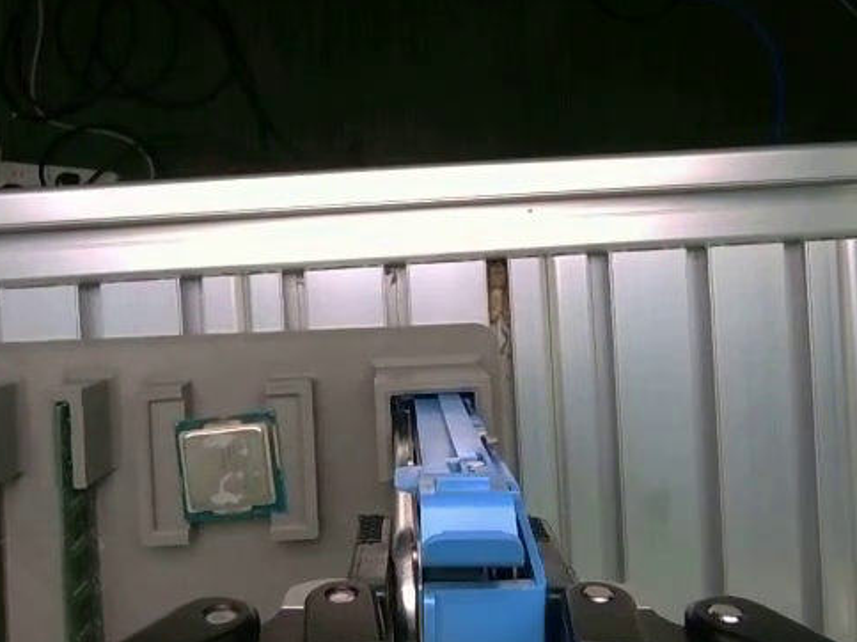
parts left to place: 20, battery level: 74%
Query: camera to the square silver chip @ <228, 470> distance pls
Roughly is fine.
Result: Close to 10 in.
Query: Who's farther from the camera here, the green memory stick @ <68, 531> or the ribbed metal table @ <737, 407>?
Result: It's the ribbed metal table.
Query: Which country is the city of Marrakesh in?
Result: Morocco
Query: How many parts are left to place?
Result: There are 20 parts left to place.
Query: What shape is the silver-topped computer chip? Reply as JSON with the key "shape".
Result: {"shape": "square"}
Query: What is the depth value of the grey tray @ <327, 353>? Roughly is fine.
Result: I'd say 11 in.
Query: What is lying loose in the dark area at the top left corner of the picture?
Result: Cables
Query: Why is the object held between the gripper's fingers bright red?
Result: The object between the gripper's fingers is blue, not red.
